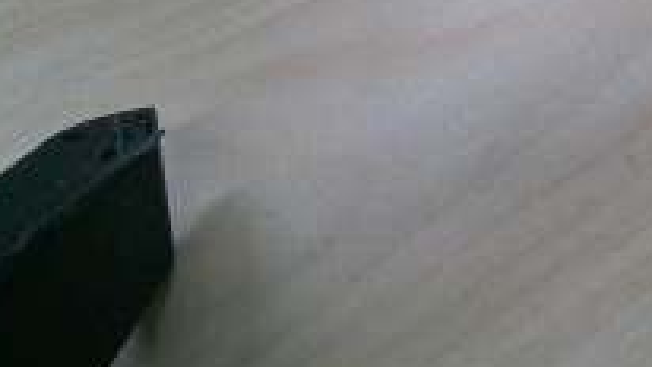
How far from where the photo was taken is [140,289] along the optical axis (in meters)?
0.087

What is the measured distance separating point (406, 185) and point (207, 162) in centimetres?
3.1

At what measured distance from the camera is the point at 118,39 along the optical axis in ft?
0.392

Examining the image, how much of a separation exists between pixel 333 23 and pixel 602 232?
0.055m

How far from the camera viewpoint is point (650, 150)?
99mm

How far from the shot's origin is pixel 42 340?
0.070 m

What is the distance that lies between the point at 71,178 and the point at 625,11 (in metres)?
0.087

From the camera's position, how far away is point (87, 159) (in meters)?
0.078

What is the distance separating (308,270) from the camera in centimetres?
10.2

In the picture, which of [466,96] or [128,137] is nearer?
[128,137]

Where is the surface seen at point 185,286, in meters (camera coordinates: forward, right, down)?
(0.104, -0.019, 0.014)

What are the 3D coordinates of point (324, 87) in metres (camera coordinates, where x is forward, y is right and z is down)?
(0.111, 0.000, -0.016)

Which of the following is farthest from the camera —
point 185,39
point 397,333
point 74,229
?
point 185,39

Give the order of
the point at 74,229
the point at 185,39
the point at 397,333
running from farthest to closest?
the point at 185,39 → the point at 397,333 → the point at 74,229

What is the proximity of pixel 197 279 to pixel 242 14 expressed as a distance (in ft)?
0.147

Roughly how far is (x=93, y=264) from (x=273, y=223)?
0.033 m

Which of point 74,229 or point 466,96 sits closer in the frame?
point 74,229

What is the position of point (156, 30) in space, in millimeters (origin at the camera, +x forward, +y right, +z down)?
(119, -28, -26)

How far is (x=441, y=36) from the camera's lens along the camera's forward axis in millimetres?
111

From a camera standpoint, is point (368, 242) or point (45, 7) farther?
point (45, 7)

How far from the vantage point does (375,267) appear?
0.329 feet

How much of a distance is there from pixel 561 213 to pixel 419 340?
0.027m

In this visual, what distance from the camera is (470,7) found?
0.367 feet
